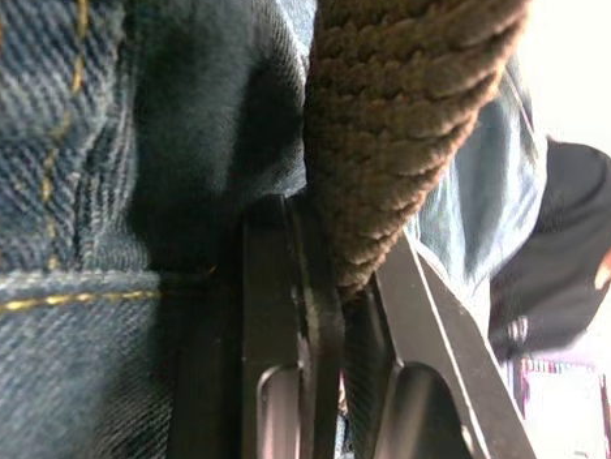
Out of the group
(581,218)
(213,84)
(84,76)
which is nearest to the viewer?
(84,76)

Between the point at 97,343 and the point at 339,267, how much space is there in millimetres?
34

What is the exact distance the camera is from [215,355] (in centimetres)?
6.0

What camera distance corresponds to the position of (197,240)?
0.271ft

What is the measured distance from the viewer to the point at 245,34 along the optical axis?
0.261 feet

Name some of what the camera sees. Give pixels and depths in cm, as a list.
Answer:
- braided belt (414, 69): 5.3 cm

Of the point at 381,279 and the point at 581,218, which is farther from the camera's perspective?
the point at 581,218

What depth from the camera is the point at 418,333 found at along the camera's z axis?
6.2 cm

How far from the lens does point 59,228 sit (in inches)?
2.39

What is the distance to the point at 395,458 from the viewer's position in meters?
0.065

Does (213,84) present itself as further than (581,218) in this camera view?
No

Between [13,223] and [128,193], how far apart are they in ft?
0.048

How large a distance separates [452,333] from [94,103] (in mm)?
51

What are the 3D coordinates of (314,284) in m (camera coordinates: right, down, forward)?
(0.001, 0.007, 0.066)

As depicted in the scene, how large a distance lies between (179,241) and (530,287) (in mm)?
915

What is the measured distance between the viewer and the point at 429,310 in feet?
0.214

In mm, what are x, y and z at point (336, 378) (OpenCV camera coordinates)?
(4, 18, 65)

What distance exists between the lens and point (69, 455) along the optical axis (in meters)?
0.067
